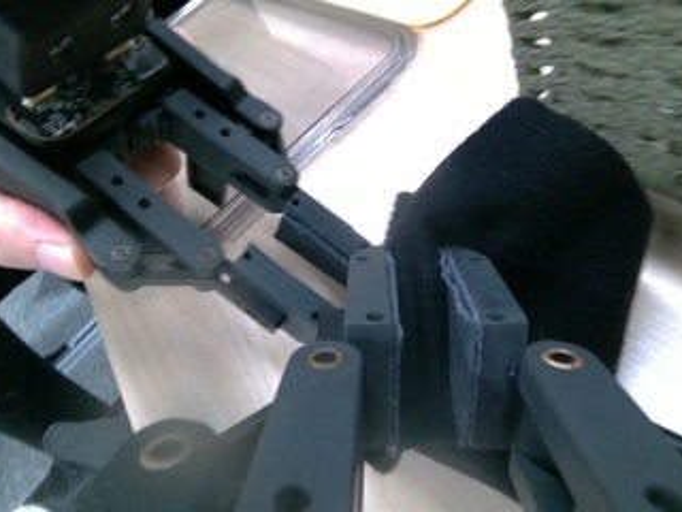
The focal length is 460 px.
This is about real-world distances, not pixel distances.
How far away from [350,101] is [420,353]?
0.193 meters

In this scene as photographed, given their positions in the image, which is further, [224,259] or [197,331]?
[197,331]

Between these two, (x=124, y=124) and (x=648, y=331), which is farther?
(x=124, y=124)

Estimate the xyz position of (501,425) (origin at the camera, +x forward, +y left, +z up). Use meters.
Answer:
(0.071, -0.025, -0.027)

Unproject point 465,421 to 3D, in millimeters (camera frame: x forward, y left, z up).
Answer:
(74, -20, -27)

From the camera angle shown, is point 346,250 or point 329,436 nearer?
point 329,436

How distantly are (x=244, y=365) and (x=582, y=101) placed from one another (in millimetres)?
159

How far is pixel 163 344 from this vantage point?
0.219 metres

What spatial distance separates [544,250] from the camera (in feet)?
0.295

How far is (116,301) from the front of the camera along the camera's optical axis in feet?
0.826

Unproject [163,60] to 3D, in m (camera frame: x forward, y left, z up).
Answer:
(0.155, 0.058, 0.064)

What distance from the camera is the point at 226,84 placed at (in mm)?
161

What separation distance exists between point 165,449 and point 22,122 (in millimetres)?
119

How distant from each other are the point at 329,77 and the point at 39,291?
1.662 m

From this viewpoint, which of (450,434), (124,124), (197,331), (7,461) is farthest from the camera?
(7,461)

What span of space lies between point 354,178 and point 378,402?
160mm

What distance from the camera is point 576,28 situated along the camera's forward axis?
0.129m

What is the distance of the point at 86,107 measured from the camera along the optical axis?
5.56 inches

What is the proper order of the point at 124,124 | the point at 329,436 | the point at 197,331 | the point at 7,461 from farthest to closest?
the point at 7,461
the point at 197,331
the point at 124,124
the point at 329,436

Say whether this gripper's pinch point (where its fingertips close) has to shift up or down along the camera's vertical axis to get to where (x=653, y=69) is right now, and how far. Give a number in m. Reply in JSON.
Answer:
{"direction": "up", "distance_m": 0.057}

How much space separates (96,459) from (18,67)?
25.9 cm

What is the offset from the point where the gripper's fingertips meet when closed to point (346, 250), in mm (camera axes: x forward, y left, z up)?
(41, 15, 8)

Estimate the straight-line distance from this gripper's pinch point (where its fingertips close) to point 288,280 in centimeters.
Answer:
4.3

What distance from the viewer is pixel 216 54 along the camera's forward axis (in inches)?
14.48

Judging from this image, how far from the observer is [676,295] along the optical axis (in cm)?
13.0

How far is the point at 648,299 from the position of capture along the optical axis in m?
0.133

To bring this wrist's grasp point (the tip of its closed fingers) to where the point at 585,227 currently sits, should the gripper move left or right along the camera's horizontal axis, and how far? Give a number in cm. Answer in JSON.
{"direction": "right", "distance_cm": 3.2}
